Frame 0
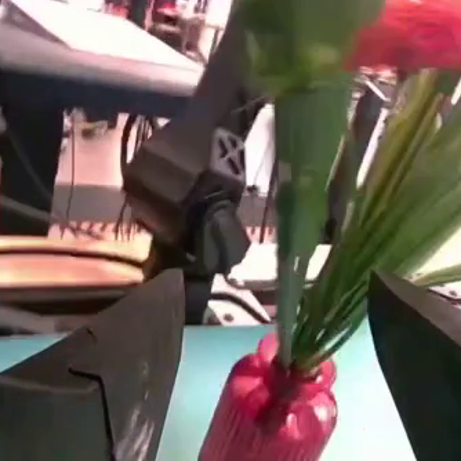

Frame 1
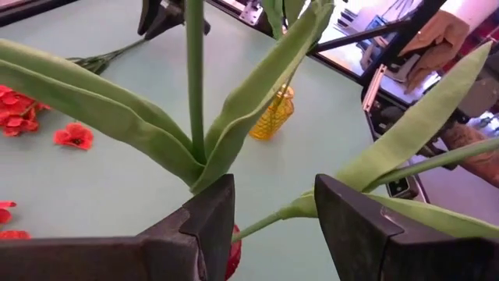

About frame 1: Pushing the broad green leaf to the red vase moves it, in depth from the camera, farther
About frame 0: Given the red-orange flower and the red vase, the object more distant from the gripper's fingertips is the red vase.
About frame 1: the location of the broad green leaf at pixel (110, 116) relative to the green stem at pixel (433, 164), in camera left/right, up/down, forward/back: 0.12 meters left, 0.02 meters up and 0.02 meters back
